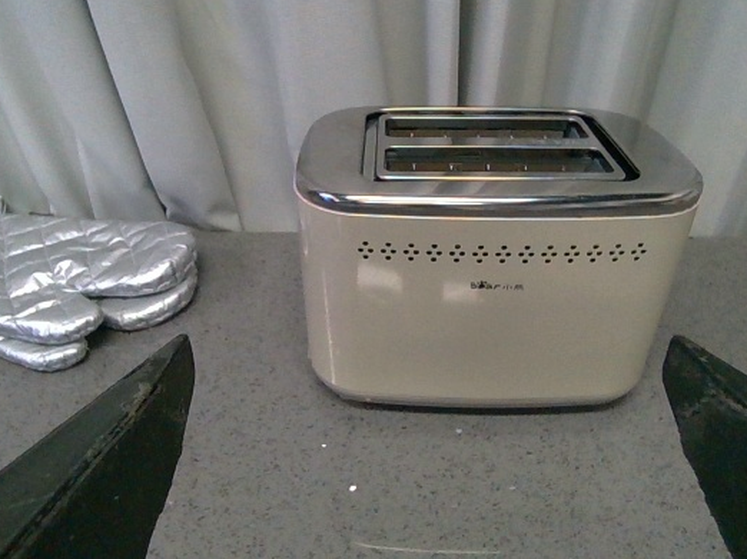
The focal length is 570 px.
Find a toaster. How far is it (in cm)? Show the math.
Location: (490, 250)
Edge pixels: (301, 257), (679, 257)
Size in the image = 679 − 301 = 378 px
True size ≈ 23.0 cm
Depth = focal length × true size ÷ size in the image = 570 × 23.0 ÷ 378 = 34.7 cm
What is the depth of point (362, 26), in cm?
50.3
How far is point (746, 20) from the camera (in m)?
0.52
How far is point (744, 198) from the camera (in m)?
0.61
